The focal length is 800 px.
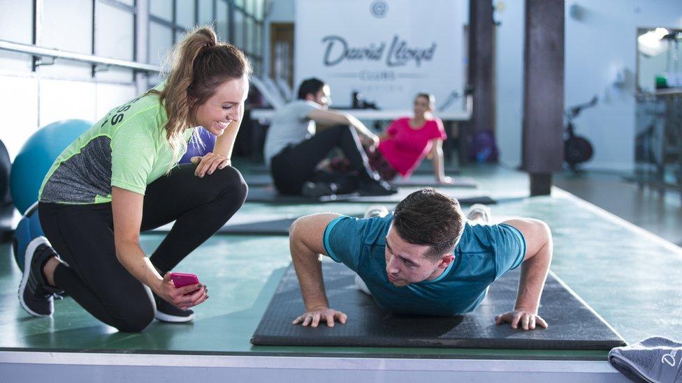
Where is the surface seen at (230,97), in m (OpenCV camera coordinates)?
(-0.28, -0.24, 2.03)

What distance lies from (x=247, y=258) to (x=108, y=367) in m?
1.60

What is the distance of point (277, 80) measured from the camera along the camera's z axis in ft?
45.4

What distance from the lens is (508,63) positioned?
12711 millimetres

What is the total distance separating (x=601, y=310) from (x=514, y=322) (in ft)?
1.81

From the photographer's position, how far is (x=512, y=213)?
17.3 feet

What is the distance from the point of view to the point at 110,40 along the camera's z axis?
6.68m

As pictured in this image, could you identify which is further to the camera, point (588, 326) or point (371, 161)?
point (371, 161)

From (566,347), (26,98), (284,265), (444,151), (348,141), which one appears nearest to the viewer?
(566,347)

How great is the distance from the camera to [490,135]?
38.2 feet

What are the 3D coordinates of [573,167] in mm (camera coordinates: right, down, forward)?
(3162, -333, 10938)

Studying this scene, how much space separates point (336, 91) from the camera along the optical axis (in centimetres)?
1060

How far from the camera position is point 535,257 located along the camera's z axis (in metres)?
2.24

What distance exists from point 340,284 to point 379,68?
7982 mm

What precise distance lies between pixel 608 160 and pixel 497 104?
1.95 m

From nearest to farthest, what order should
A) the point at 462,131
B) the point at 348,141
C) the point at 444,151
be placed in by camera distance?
the point at 348,141, the point at 462,131, the point at 444,151

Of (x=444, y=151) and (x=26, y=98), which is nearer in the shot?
(x=26, y=98)

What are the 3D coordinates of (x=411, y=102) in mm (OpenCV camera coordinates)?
(931, -1175, 10555)

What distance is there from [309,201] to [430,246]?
377 centimetres

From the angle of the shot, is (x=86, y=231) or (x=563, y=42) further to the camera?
(x=563, y=42)

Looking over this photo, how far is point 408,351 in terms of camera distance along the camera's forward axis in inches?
82.0

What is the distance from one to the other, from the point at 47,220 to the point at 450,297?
44.7 inches

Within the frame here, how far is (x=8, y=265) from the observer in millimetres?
3381
